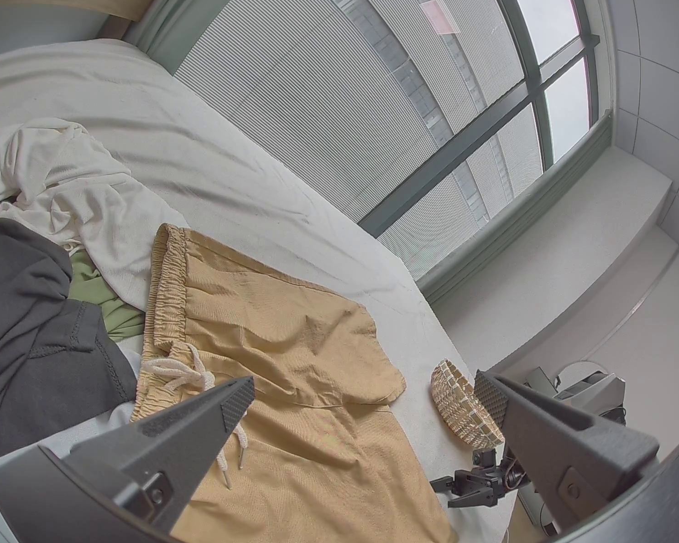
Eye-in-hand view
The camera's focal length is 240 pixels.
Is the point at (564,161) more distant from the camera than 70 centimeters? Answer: yes
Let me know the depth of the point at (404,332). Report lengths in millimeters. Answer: 733
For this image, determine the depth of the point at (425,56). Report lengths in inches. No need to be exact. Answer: 35
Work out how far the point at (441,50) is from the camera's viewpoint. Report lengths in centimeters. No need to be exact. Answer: 87
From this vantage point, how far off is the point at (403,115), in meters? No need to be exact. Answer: 1.11
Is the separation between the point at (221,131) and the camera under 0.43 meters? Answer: no
